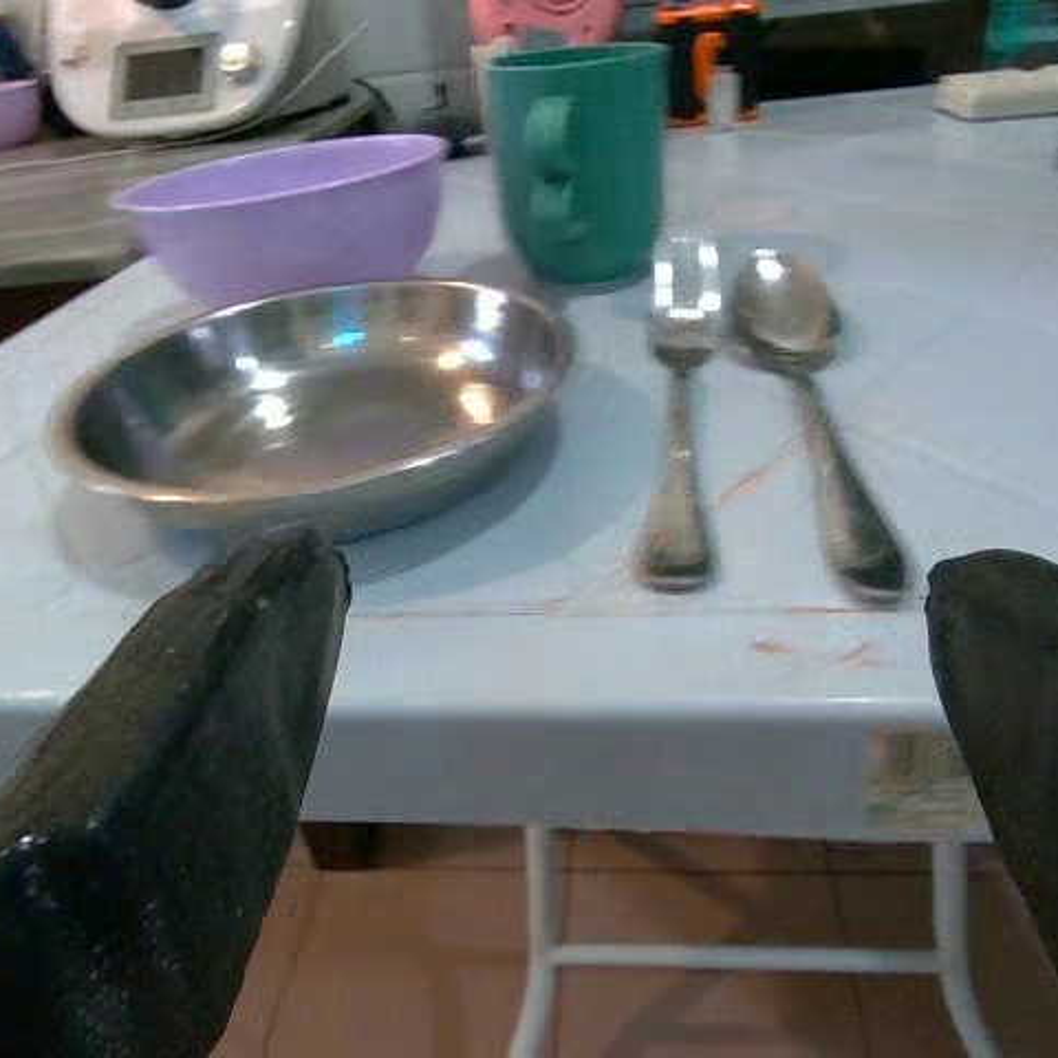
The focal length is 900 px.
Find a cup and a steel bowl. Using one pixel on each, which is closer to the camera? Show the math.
Cup: at (576, 111), depth ≈ 35.4 cm
Steel bowl: at (351, 408), depth ≈ 31.1 cm
Depths: 31.1 < 35.4
Answer: steel bowl
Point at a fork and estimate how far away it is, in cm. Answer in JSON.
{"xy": [684, 331], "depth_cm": 33.9}
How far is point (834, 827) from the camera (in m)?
0.184
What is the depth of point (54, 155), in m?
0.952
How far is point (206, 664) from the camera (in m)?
0.070
